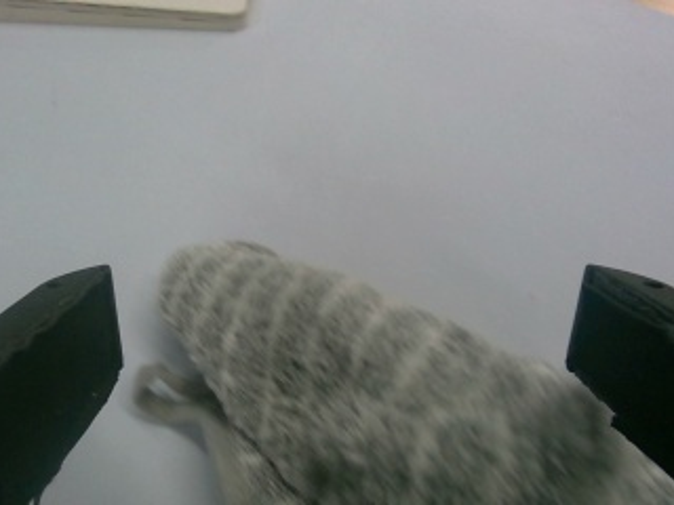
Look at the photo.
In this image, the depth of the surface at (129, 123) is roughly 22.9 centimetres.
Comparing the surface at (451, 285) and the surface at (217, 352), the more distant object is the surface at (451, 285).
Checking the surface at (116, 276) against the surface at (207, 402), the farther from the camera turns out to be the surface at (116, 276).
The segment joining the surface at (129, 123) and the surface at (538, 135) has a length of 21.1 centimetres.
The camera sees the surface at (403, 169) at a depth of 22.6 centimetres.
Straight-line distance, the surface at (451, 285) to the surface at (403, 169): 6.5 centimetres.
